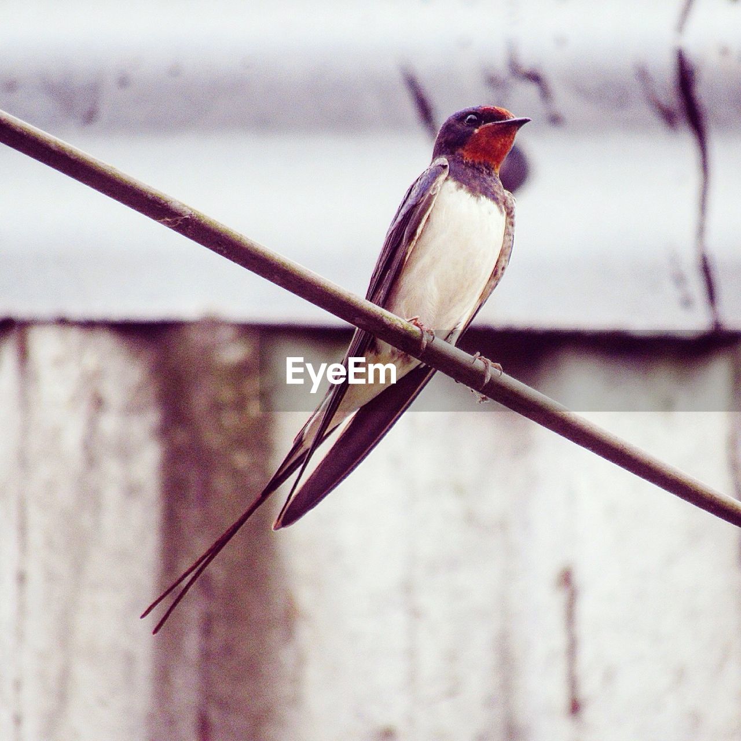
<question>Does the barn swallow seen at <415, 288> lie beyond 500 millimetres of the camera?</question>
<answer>No.</answer>
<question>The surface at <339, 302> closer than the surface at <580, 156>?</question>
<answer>Yes.</answer>
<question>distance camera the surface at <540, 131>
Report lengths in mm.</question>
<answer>453 millimetres.</answer>
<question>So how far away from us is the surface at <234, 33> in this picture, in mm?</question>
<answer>454 millimetres.</answer>
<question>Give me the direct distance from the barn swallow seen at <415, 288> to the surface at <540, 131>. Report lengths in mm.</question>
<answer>113 millimetres.</answer>
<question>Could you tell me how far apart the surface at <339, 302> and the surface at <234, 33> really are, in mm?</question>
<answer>234 millimetres.</answer>
